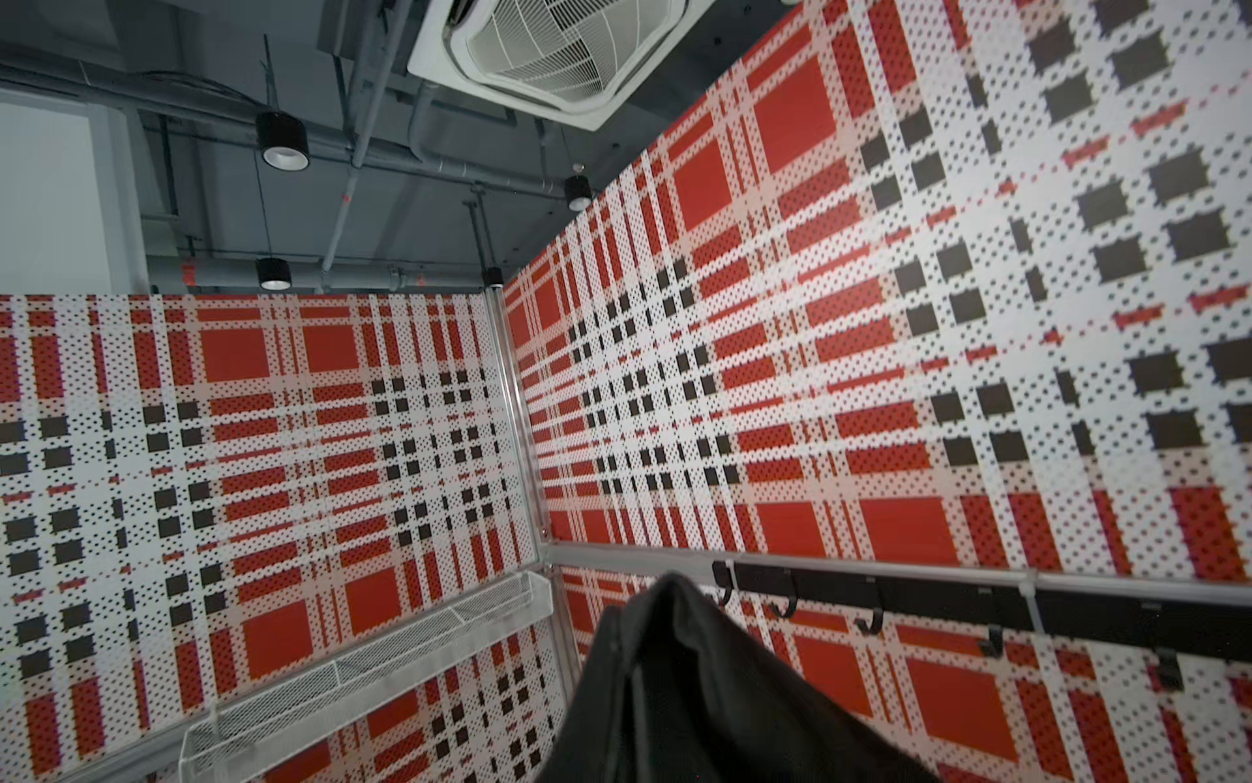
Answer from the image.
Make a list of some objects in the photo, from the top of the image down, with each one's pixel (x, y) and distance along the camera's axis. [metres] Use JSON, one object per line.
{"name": "black pendant light", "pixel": [282, 138], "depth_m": 1.807}
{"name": "white wire shelf", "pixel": [245, 739], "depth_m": 0.522}

